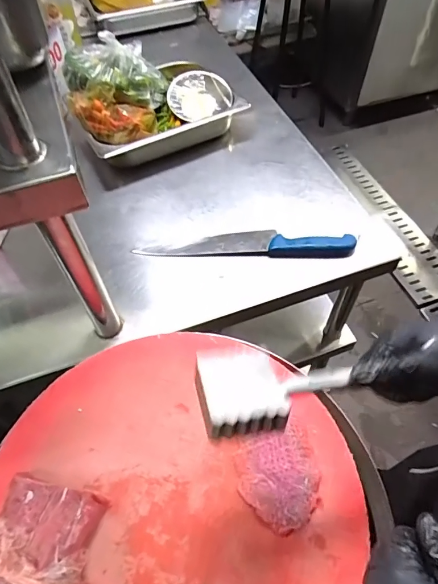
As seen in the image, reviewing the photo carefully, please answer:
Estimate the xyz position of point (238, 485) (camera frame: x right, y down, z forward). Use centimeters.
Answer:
(2.0, 20.1, 41.4)

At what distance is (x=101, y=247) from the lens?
67.4cm

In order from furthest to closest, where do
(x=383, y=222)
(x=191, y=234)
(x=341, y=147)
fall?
(x=341, y=147) → (x=383, y=222) → (x=191, y=234)

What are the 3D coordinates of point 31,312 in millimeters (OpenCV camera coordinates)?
(-287, 31, 612)

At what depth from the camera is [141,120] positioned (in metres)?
0.776

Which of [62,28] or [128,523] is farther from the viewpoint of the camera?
[62,28]

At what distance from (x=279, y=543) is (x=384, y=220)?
1.667 metres

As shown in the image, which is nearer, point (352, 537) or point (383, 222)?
point (352, 537)

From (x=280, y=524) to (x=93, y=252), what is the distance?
0.483 m

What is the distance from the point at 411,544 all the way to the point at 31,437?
388 mm

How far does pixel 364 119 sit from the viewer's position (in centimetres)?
227.5

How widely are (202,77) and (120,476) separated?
2.534 ft

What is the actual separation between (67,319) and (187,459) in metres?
0.297

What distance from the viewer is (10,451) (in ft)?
1.449

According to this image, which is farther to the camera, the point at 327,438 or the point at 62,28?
the point at 62,28

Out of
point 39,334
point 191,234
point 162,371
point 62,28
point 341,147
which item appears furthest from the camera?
point 341,147

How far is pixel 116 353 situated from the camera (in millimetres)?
502

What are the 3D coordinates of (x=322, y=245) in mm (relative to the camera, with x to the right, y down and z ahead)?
(170, -76, 655)

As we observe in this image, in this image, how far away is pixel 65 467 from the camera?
1.408 feet

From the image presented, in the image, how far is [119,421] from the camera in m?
0.454

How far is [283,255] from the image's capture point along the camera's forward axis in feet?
2.178

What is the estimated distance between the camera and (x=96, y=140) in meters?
0.771

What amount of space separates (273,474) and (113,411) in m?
0.192
